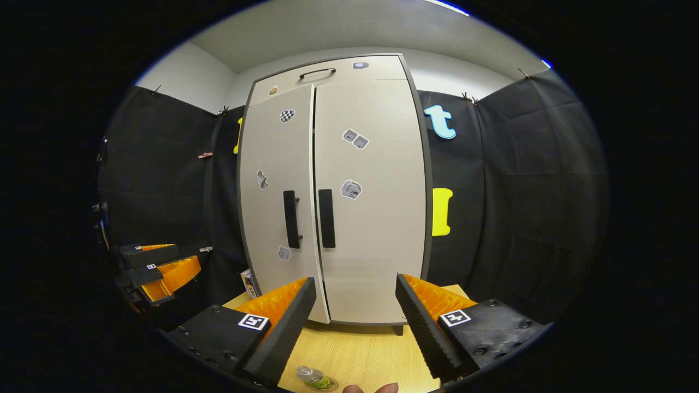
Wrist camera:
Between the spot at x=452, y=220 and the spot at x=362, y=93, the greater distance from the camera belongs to the spot at x=452, y=220.
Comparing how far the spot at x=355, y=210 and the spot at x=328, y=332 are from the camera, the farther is the spot at x=328, y=332.
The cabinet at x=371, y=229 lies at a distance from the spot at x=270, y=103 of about 49 cm.
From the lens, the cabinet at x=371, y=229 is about 38 cm away.
